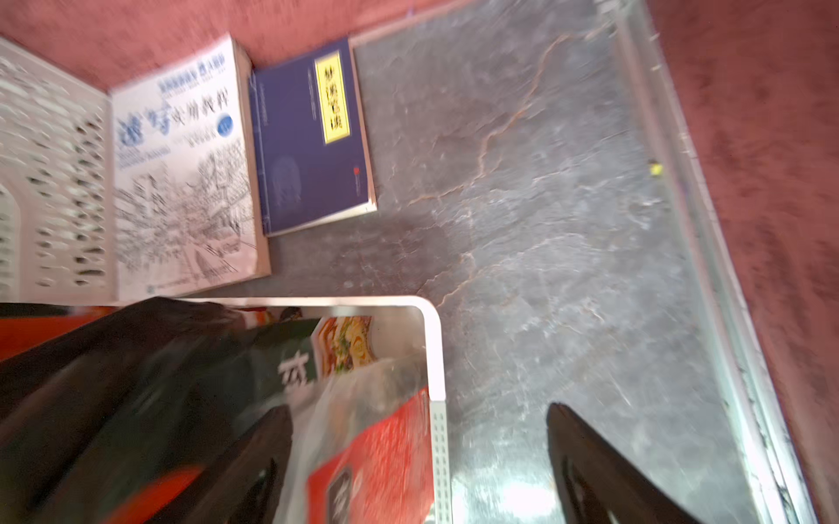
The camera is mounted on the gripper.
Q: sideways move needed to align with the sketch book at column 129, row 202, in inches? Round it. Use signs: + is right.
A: -14
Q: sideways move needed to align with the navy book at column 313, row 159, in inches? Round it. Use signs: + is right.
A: -4
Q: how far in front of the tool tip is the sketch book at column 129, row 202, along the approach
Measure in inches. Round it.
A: 11
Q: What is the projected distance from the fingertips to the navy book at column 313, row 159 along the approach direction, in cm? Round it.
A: 26
